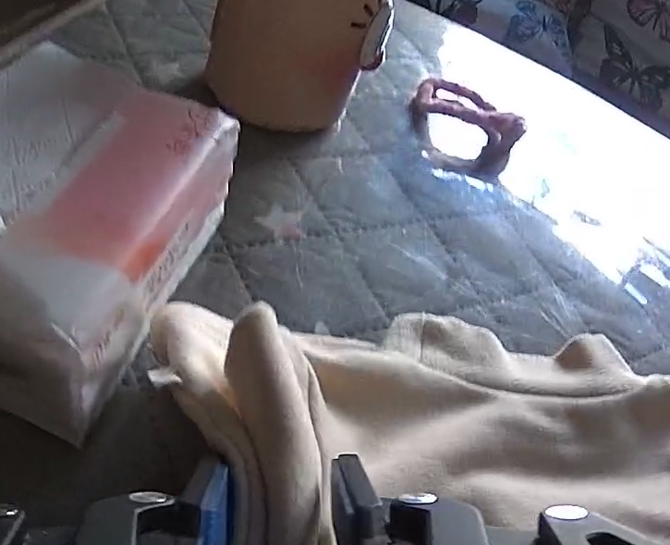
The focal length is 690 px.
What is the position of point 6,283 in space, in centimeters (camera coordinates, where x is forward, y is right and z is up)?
(16.2, -8.4, -0.2)

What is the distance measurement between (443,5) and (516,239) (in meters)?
1.251

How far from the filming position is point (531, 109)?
1.604ft

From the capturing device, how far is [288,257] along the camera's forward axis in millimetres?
293

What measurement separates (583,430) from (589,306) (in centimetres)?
12.5

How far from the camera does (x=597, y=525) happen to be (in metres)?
0.089

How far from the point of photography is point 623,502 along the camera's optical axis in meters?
0.216

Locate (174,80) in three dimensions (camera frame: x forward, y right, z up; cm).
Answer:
(36.4, -8.8, 10.8)

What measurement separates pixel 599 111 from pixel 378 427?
0.438 metres

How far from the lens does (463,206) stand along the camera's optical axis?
14.35 inches

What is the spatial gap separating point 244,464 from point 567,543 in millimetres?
89

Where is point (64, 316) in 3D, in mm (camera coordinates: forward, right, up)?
(164, -69, -11)

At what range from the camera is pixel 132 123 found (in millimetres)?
222

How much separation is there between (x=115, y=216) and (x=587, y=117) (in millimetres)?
439

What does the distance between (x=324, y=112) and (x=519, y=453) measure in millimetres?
211

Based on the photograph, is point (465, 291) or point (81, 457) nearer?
point (81, 457)

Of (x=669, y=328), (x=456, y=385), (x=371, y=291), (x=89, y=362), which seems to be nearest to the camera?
(x=89, y=362)

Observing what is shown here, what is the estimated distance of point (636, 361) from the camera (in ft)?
1.065

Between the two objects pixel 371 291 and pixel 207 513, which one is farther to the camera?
pixel 371 291

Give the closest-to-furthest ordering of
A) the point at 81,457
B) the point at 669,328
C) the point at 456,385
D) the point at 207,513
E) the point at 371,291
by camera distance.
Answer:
the point at 207,513 → the point at 81,457 → the point at 456,385 → the point at 371,291 → the point at 669,328

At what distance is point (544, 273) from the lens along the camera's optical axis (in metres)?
0.348

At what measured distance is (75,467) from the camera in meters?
0.195

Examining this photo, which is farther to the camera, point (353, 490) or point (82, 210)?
point (82, 210)
